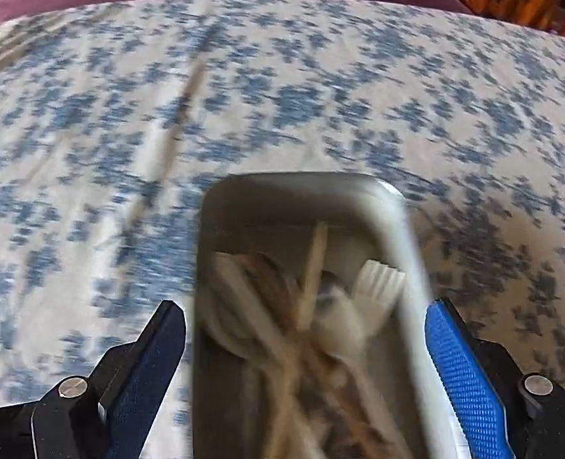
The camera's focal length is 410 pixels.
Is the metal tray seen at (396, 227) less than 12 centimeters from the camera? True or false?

False.

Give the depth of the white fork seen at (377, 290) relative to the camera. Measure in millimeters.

240

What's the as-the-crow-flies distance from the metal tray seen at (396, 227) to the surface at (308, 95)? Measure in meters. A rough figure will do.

0.20

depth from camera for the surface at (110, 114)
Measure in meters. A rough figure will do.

0.35

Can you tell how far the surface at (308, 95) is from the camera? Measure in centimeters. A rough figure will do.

38

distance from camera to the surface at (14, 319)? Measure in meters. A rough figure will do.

0.23

